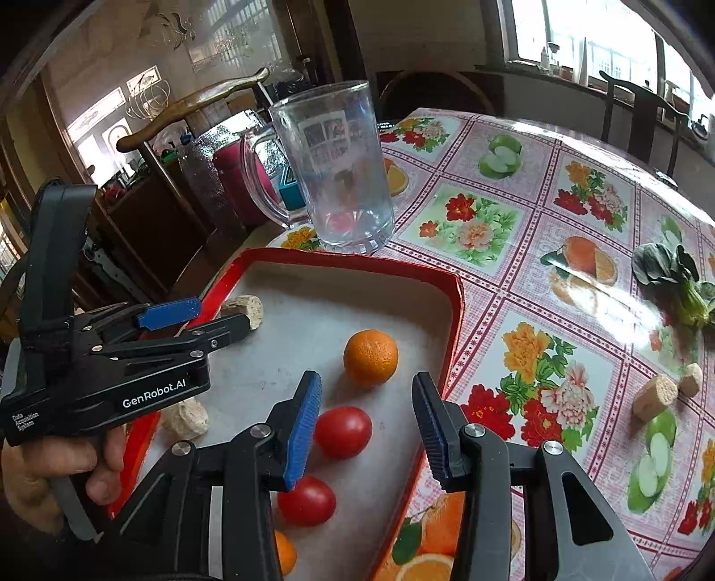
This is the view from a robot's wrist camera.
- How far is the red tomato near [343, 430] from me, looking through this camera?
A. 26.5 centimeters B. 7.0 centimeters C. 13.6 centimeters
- C. 13.6 centimeters
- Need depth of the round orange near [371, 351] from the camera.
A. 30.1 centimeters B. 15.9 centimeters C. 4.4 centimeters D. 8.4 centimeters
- B. 15.9 centimeters
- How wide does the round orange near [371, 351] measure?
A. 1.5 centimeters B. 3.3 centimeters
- B. 3.3 centimeters
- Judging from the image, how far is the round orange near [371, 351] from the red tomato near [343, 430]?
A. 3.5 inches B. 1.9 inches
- B. 1.9 inches
